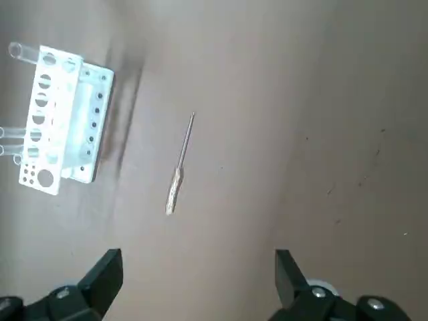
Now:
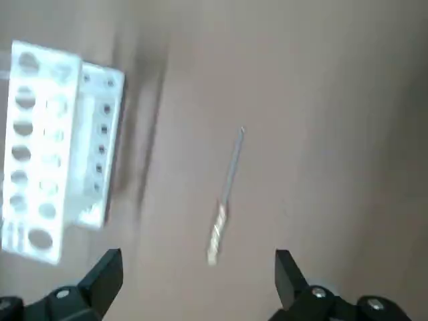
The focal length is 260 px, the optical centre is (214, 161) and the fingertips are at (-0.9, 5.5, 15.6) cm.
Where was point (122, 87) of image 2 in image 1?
[112, 81]
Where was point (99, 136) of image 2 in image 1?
[93, 115]
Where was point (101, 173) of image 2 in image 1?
[93, 143]
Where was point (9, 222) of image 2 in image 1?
[25, 165]
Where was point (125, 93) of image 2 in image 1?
[113, 85]
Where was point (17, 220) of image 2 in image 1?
[31, 164]
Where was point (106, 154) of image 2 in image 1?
[97, 129]
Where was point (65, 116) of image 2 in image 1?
[69, 95]
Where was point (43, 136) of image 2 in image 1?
[54, 108]
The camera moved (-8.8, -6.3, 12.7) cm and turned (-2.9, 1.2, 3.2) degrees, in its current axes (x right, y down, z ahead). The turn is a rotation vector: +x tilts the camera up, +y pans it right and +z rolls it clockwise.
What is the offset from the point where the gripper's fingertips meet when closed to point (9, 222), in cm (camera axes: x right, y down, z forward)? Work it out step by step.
Match in image 1: (25, 165)
Lens distortion: small
With the camera's turn undone = (25, 165) rotated by (2.9, -1.2, -3.2) degrees = (17, 163)
Shift in y = 163 - 222 = -59 px
Pixels from centre = 163 - 161 = 2 px
Depth = (focal length × move down - pixels from centre × move ahead) / shift = (260 × (-6.3) - 2 × 12.7) / (-59) = (-1638 - 25.4) / (-59) = -1663.4 / (-59) = 28.2 cm
Right of the camera ≈ -22.6 cm
Down from the camera ≈ 6.7 cm
From the fingertips = (right, down, depth) - fingertips = (-22.6, 6.7, 28.2) - (-0.9, 5.5, 15.6) = (-21.7, 1.2, 12.6) cm
Is that point where the fingertips would close? no
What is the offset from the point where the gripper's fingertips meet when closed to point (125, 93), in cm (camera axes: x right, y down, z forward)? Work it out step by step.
Match in image 1: (113, 85)
Lens distortion: small
With the camera's turn undone = (113, 85) rotated by (2.9, -1.2, -3.2) degrees = (100, 76)
Shift in x = 100 - 125 = -25 px
Pixels from centre = 100 - 214 = -114 px
Depth = (focal length × move right - pixels from centre × move ahead) / shift = (260 × (-8.8) - (-114) × 12.7) / (-25) = (-2288 - (-1447.8)) / (-25) = -840.2 / (-25) = 33.6 cm
Right of the camera = (x - centre x) × depth / focal length = (125 - 214) × 33.6 / 260 = -11.5 cm
Down from the camera = (y - centre y) × depth / focal length = (93 - 161) × 33.6 / 260 = -8.8 cm
From the fingertips = (right, down, depth) - fingertips = (-11.5, -8.8, 33.6) - (-0.9, 5.5, 15.6) = (-10.6, -14.3, 18.0) cm
Is that point where the fingertips would close? no
